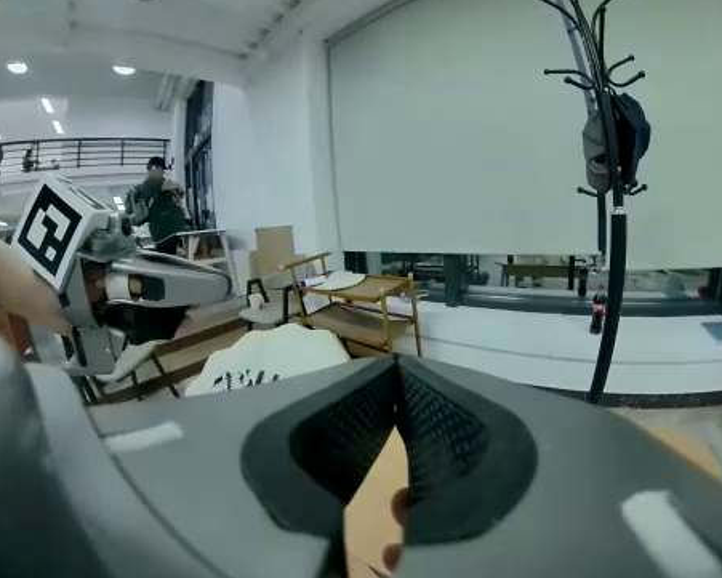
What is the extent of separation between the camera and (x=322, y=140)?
162.3 cm

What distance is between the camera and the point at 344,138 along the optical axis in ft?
5.18

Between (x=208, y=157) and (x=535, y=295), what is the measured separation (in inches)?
214.15

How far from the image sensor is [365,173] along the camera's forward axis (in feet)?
5.09

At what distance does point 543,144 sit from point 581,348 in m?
0.98

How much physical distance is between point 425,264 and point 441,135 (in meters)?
1.02

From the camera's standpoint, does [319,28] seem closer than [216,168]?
Yes

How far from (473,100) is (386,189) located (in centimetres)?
76.3

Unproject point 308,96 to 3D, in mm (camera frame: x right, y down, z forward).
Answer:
(-447, -1394, 1457)

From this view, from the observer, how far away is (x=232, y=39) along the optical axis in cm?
142.7

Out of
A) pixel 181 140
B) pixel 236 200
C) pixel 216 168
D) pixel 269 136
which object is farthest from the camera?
pixel 181 140

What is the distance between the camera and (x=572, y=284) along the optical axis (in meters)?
1.42

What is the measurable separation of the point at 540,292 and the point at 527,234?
19.55 inches

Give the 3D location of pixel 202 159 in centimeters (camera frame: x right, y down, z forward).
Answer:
(-336.5, -246.2, 417.7)

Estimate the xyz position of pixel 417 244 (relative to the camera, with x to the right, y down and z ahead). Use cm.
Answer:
(34.6, -27.4, 146.1)

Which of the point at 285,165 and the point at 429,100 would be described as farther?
the point at 285,165

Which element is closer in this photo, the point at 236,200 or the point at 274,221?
the point at 274,221

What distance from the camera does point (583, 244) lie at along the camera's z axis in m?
0.85

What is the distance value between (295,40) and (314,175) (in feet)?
4.14

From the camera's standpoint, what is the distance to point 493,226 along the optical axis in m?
1.12

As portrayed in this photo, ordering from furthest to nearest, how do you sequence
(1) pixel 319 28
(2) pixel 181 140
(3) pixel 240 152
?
(2) pixel 181 140 → (3) pixel 240 152 → (1) pixel 319 28

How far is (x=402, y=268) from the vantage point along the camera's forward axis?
7.009 ft

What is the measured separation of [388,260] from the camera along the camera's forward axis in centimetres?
221.8
